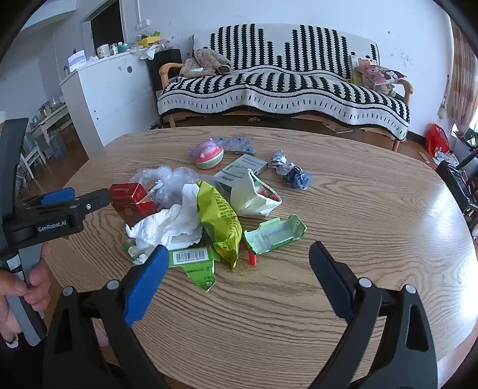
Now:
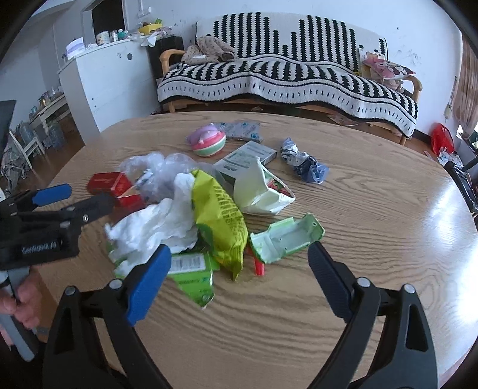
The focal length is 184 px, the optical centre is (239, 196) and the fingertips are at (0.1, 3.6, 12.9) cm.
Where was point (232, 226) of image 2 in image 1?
[229, 223]
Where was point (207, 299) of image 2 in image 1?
[209, 285]
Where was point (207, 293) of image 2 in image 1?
[210, 280]
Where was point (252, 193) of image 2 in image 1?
[245, 198]
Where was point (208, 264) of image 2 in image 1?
[210, 256]
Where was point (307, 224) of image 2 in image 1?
[292, 223]
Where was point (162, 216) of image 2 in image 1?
[173, 218]
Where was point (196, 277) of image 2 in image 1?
[201, 267]
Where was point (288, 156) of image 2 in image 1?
[277, 167]
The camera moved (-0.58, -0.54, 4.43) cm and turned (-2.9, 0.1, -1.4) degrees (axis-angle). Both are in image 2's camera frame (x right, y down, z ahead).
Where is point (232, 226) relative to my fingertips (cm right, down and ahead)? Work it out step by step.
Same point in image 1: (229, 223)
Lens distortion: small
Corrected for the turn = (229, 223) rotated by (2.9, -0.1, 1.4) degrees = (228, 213)
Shift in y = 213 - 226 = -13 px
Pixels from centre = 213 - 196 = 17 px
Depth = (focal length * move down - pixels from centre * move ahead) / shift = (184 * (-0.54) - 17 * 4.43) / (-13) = (-99.36 - 75.31) / (-13) = -174.67 / (-13) = 13.4 cm
Right of the camera = (x - centre x) * depth / focal length = (232 - 239) * 13.4 / 184 = -0.5 cm
Down from the camera = (y - centre y) * depth / focal length = (226 - 196) * 13.4 / 184 = 2.2 cm
Offset = (right, down, depth) - fingertips = (-0.5, 2.2, 13.4) - (0.1, 3.6, 12.9) = (-0.6, -1.4, 0.5) cm
Between the fingers? maybe
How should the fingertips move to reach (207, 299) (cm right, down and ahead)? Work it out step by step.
Same point in image 1: (209, 285)
Lens distortion: too large to triangulate
Estimated depth: about 14.5 cm
Right of the camera: about -3.0 cm
Down from the camera: about 9.3 cm
Offset = (right, down, depth) - fingertips = (-3.0, 9.3, 14.5) - (0.1, 3.6, 12.9) = (-3.1, 5.7, 1.6) cm
Between the fingers? no
